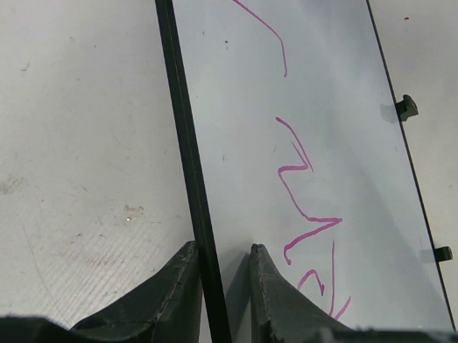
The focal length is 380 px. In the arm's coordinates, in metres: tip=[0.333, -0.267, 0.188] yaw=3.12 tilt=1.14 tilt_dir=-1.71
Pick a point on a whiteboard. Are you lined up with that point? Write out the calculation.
Whiteboard: pixel (311, 188)
Where the gripper would land if lowered vertically: (225, 251)
Offset right in the image ≈ 0.053 m
Offset up in the image ≈ 0.040 m
Image right, in the arm's axes = (cos(yaw), sin(yaw)) = (cos(3.12), sin(3.12)) = (-1.000, 0.022)
Image up, in the arm's axes = (-sin(yaw), cos(yaw)) = (-0.022, -1.000)
Move = offset right · image right + offset up · image up = 0.053 · (-1.000, 0.022) + 0.040 · (-0.022, -1.000) = (-0.054, -0.039) m
New position = tip + move = (0.333, -0.267) + (-0.054, -0.039) = (0.279, -0.306) m
Length of the move = √((-0.054)² + (-0.039)²) = 0.067 m
Lined up (within 0.02 m)? 0.067 ≥ 0.02, so no
